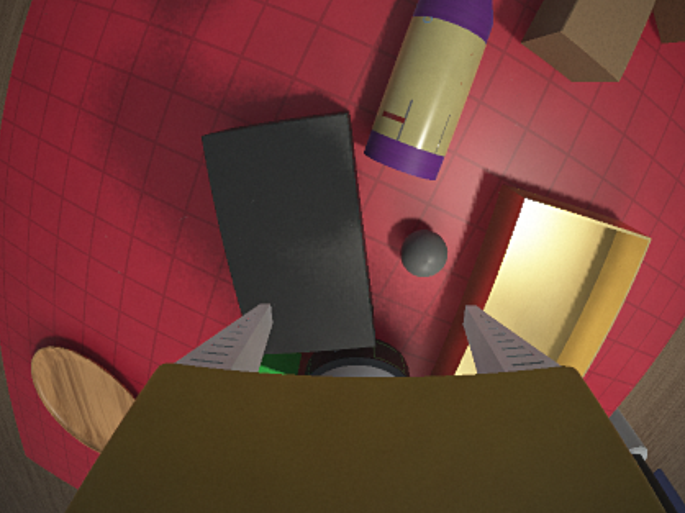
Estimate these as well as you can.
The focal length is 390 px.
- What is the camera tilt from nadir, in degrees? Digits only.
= 23
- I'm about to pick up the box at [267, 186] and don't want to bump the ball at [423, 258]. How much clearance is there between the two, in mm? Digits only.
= 22
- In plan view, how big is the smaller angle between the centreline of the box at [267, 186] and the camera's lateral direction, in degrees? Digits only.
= 82
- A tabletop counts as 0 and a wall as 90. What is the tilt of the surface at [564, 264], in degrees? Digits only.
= 0
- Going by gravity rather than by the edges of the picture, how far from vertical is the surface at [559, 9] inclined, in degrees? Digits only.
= 0
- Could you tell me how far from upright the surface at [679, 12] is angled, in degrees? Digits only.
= 1
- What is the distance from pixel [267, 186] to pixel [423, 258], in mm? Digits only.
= 104
